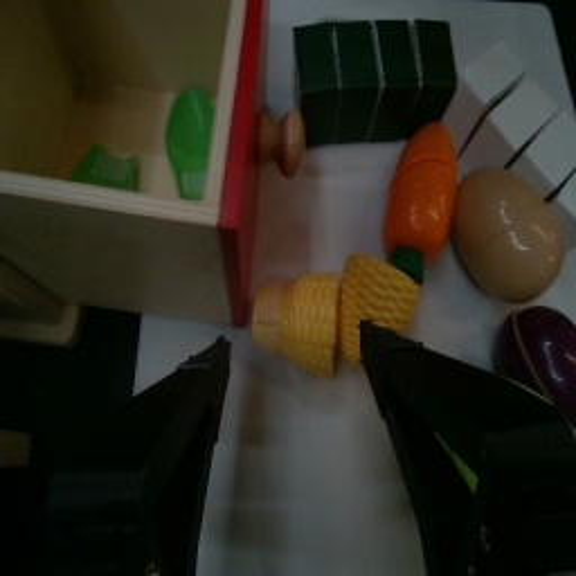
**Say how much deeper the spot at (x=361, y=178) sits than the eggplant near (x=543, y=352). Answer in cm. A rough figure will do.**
5 centimetres

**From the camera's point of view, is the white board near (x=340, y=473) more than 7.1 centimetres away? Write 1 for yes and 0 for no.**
1

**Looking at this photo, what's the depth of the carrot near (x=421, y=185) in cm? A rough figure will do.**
17 centimetres

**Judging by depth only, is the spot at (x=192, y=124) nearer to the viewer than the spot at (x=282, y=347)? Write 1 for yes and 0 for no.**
0

